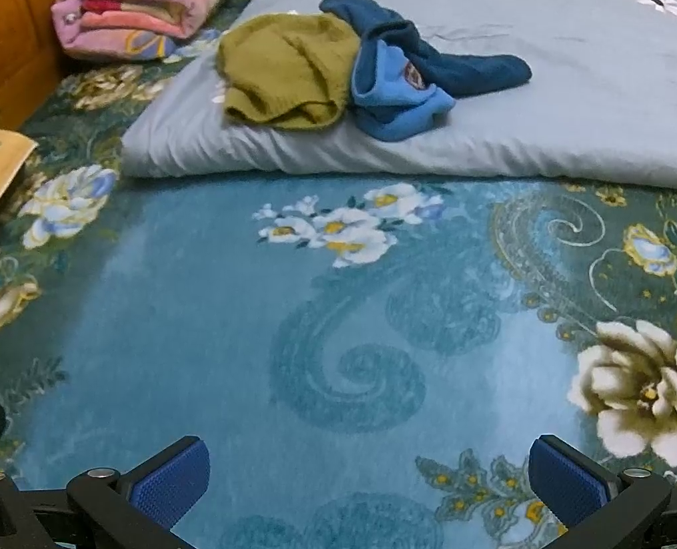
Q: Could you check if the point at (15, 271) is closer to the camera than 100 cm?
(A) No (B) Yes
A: (B) Yes
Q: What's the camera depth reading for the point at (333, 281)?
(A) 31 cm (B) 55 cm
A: (B) 55 cm
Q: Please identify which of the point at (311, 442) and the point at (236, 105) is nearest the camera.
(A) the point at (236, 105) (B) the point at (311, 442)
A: (B) the point at (311, 442)
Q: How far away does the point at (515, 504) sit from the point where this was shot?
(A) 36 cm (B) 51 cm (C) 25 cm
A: (A) 36 cm
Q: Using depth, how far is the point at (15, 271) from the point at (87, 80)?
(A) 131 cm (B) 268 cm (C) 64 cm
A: (C) 64 cm
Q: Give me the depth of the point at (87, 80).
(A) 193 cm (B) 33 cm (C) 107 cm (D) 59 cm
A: (C) 107 cm
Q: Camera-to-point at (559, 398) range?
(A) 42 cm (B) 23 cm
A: (A) 42 cm
